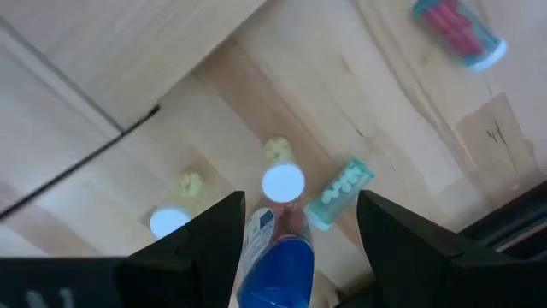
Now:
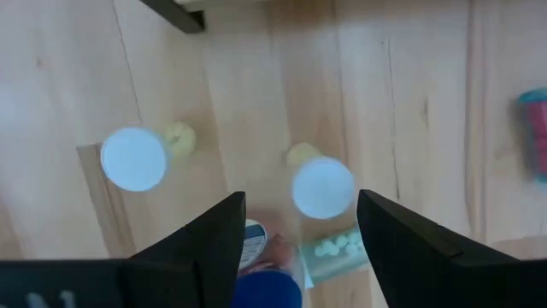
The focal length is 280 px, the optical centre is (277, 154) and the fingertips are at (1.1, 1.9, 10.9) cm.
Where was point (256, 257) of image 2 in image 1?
[271, 237]
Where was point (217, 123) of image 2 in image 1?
[207, 159]
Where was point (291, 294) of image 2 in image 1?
[306, 255]
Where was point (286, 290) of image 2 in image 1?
[303, 253]
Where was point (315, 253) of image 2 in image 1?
[323, 202]
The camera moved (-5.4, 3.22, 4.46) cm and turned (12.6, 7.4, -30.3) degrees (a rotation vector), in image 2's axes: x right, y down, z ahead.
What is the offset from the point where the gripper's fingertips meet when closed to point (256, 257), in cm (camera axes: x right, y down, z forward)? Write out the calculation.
Match in image 1: (271, 237)
Lens distortion: small
Without the rotation = (271, 237) rotated by (-12.6, -7.4, 30.3) degrees = (171, 283)
Disparity in x = 171 − 256 = -85 px
Pixels from centre = 171 − 277 = -106 px
Depth = (focal length × move right − pixels from centre × move ahead) / disparity = (280 × (-5.4) − (-106) × 4.46) / (-85) = (-1512 − (-472.76)) / (-85) = -1039.24 / (-85) = 12.2 cm
Right of the camera = (x − centre x) × depth / focal length = (256 − 277) × 12.2 / 280 = -0.9 cm
Down from the camera = (y − centre y) × depth / focal length = (257 − 154) × 12.2 / 280 = 4.5 cm
From the fingertips = (right, down, depth) − fingertips = (-0.9, 4.5, 12.2) − (1.1, 1.9, 10.9) = (-2.0, 2.6, 1.3) cm
Would closing now pinch that exact spot? no
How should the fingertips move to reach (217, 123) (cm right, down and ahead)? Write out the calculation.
Match in image 1: (207, 159)
Lens distortion: small
Without the rotation = (207, 159) rotated by (-12.6, -7.4, 30.3) degrees = (159, 172)
Disparity in x = 159 − 217 = -58 px
Pixels from centre = 159 − 277 = -118 px
Depth = (focal length × move right − pixels from centre × move ahead) / disparity = (280 × (-5.4) − (-118) × 4.46) / (-58) = (-1512 − (-526.28)) / (-58) = -985.72 / (-58) = 17.0 cm
Right of the camera = (x − centre x) × depth / focal length = (217 − 277) × 17.0 / 280 = -3.6 cm
Down from the camera = (y − centre y) × depth / focal length = (123 − 154) × 17.0 / 280 = -1.9 cm
From the fingertips = (right, down, depth) − fingertips = (-3.6, -1.9, 17.0) − (1.1, 1.9, 10.9) = (-4.7, -3.8, 6.1) cm
Would closing now pinch that exact spot? no
